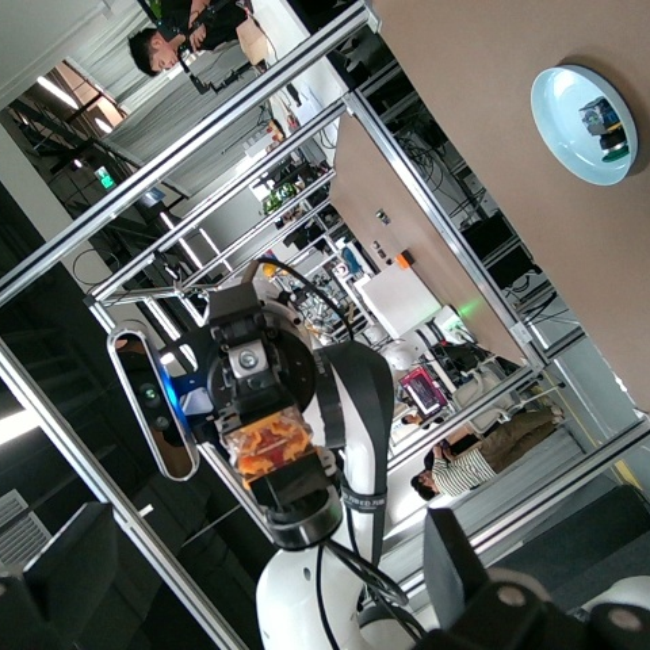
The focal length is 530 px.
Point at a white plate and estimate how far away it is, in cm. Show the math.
Position in the image: (565, 88)
Edges: (538, 76), (629, 167)
Apparent span = sqrt((629 - 538)^2 + (167 - 76)^2) = 129 px
Physical span ≈ 17.9 cm
Depth = focal length * physical span / apparent span = 530 * 17.9 / 129 = 73.5 cm
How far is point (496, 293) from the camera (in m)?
1.86
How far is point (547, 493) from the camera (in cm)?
125.6
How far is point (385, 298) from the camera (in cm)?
272.9
